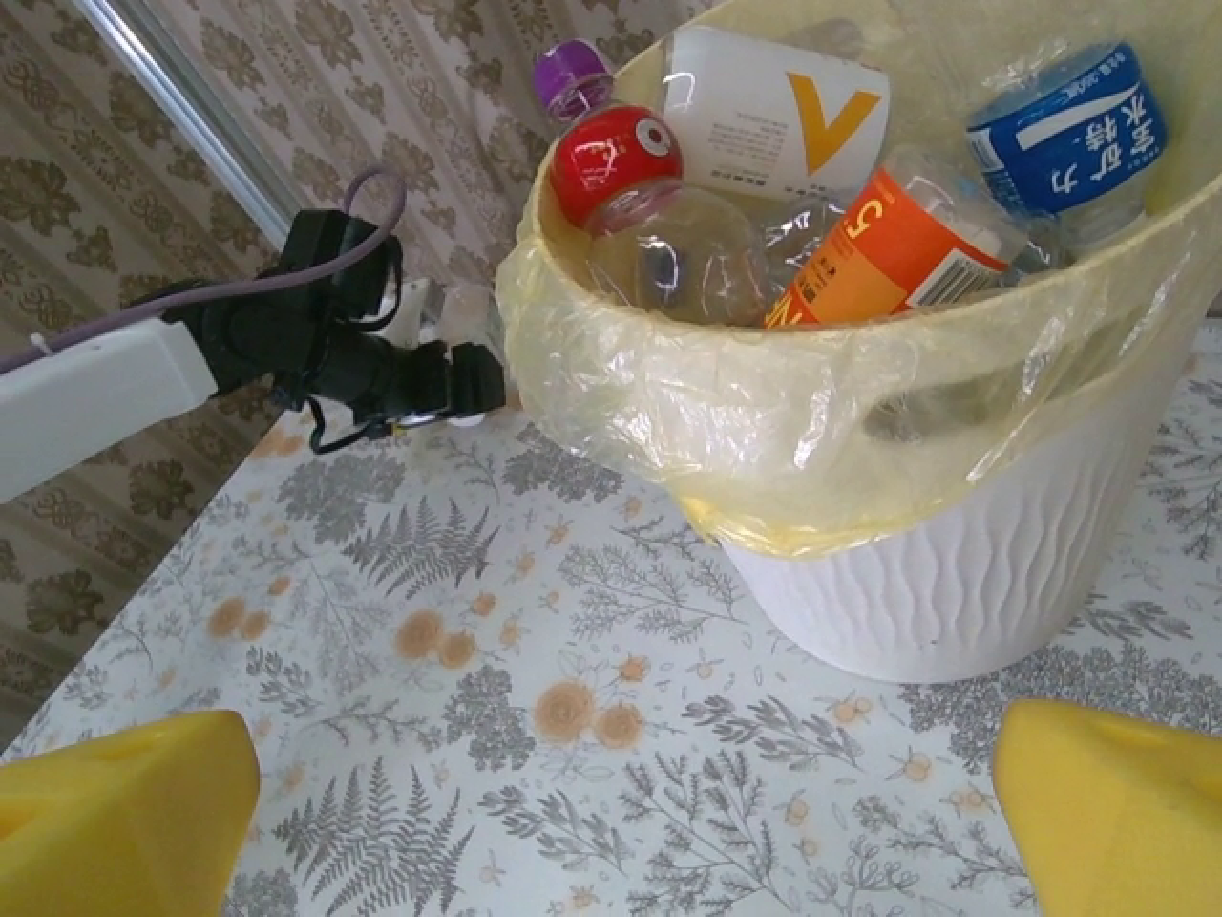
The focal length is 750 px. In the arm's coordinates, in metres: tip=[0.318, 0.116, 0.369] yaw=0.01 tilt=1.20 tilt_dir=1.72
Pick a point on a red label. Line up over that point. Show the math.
Red label: pixel (621, 148)
Going straight down, the gripper lands: below the picture
Error right in the picture ~ -0.012 m
Error up in the picture ~ 0.257 m
Picture right, in the arm's axes = (cos(yaw), sin(yaw)) = (cos(0.01), sin(0.01)) = (1.000, 0.010)
Picture up, in the arm's axes = (-sin(yaw), cos(yaw)) = (-0.010, 1.000)
Move = error right * picture right + error up * picture up = -0.012 * (1.000, 0.010) + 0.257 * (-0.010, 1.000) = (-0.015, 0.257) m
Target = tip + move = (0.318, 0.116) + (-0.015, 0.257) = (0.303, 0.373) m
Length of the move = sqrt((-0.015)**2 + 0.257**2) = 0.257 m
Already lined up (within 0.02 m)? 0.257 >= 0.02, so no
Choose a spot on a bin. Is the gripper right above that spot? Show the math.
Bin: pixel (909, 482)
Going straight down, the gripper lands: below the picture
Error right in the picture ~ 0.058 m
Error up in the picture ~ 0.120 m
Picture right, in the arm's axes = (cos(yaw), sin(yaw)) = (cos(0.01), sin(0.01)) = (1.000, 0.010)
Picture up, in the arm's axes = (-sin(yaw), cos(yaw)) = (-0.010, 1.000)
Move = error right * picture right + error up * picture up = 0.058 * (1.000, 0.010) + 0.120 * (-0.010, 1.000) = (0.057, 0.121) m
Target = tip + move = (0.318, 0.116) + (0.057, 0.121) = (0.375, 0.237) m
Length of the move = sqrt(0.057**2 + 0.121**2) = 0.134 m
Lined up (within 0.02 m)? 0.134 >= 0.02, so no
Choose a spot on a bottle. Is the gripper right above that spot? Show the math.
Bottle: pixel (676, 253)
Going straight down, the gripper lands: below the picture
Error right in the picture ~ -0.004 m
Error up in the picture ~ 0.236 m
Picture right, in the arm's axes = (cos(yaw), sin(yaw)) = (cos(0.01), sin(0.01)) = (1.000, 0.010)
Picture up, in the arm's axes = (-sin(yaw), cos(yaw)) = (-0.010, 1.000)
Move = error right * picture right + error up * picture up = -0.004 * (1.000, 0.010) + 0.236 * (-0.010, 1.000) = (-0.006, 0.236) m
Target = tip + move = (0.318, 0.116) + (-0.006, 0.236) = (0.312, 0.352) m
Length of the move = sqrt((-0.006)**2 + 0.236**2) = 0.236 m
Lined up (within 0.02 m)? 0.236 >= 0.02, so no
